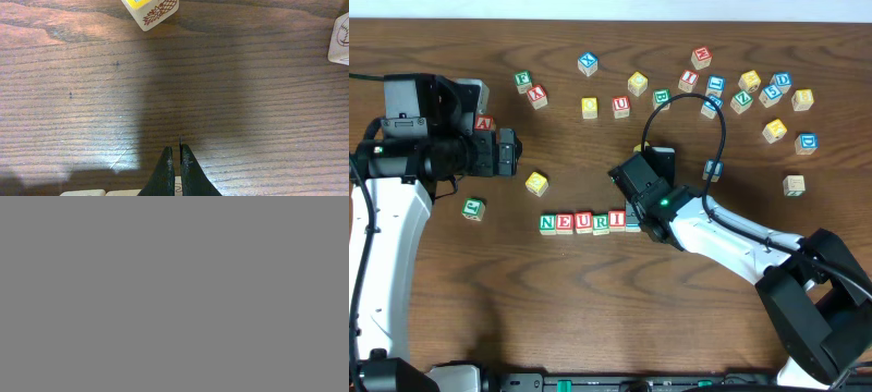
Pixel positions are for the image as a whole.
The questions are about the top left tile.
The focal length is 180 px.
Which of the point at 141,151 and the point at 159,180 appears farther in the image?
the point at 141,151

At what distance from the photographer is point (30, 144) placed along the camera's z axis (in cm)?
12.0

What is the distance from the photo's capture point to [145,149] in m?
0.12

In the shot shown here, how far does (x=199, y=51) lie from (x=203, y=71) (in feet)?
0.04

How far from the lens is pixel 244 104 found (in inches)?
4.62

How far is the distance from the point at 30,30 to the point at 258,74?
0.16 meters

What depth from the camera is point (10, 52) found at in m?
0.12

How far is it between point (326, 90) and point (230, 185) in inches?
3.55

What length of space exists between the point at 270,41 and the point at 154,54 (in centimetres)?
7.9

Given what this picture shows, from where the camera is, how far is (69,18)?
0.397 ft

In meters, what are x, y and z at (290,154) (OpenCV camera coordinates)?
(0.078, 0.038, 0.116)

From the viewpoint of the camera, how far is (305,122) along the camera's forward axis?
0.12 metres

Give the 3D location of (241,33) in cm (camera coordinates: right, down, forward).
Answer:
(4.6, -4.3, 11.8)

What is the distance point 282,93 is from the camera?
117mm

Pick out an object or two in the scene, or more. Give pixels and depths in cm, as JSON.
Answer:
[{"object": "pineapple-picture block", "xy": [149, 10], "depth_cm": 9.8}]

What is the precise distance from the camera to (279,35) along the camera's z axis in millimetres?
118

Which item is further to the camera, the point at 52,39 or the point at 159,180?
the point at 52,39
